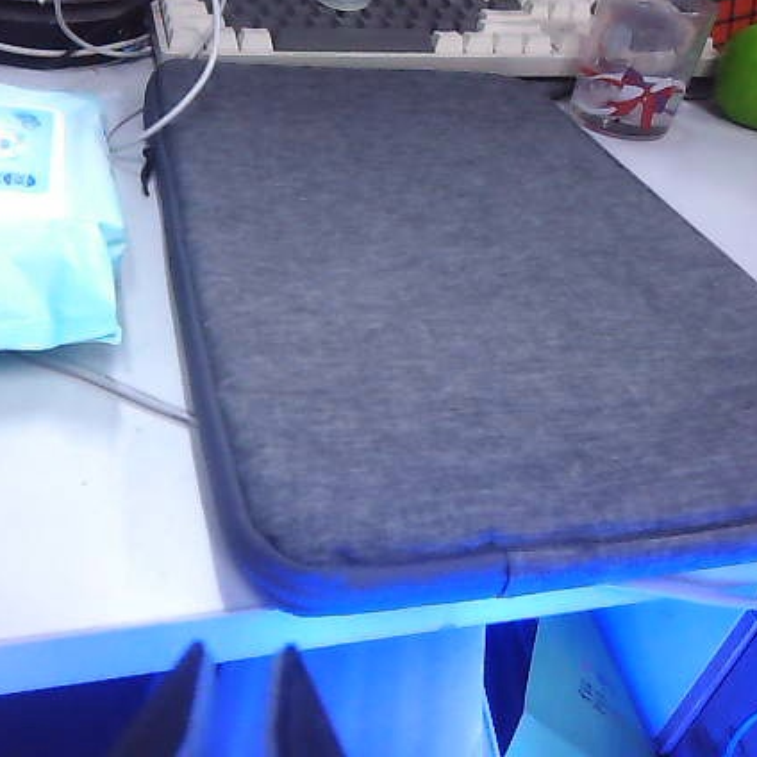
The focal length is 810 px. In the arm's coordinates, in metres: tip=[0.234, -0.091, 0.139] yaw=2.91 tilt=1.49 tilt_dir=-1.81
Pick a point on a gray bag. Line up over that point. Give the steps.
Gray bag: at (486, 320)
Spot straight below the gripper: below the image
Gap right in the image ≈ 0.079 m
Gap up in the image ≈ 0.221 m
Image right, in the arm's axes = (cos(yaw), sin(yaw)) = (cos(2.91), sin(2.91)) = (-0.973, 0.230)
Image up, in the arm's axes = (-sin(yaw), cos(yaw)) = (-0.230, -0.973)
Move = gap right × image right + gap up × image up = 0.079 × (-0.973, 0.230) + 0.221 × (-0.230, -0.973) = (-0.128, -0.197) m
Goal = tip + move = (0.234, -0.091) + (-0.128, -0.197) = (0.106, -0.288) m
Length of the move = √((-0.128)² + (-0.197)²) = 0.235 m
Lined up before moving (within 0.02 m)? 0.235 ≥ 0.02, so no
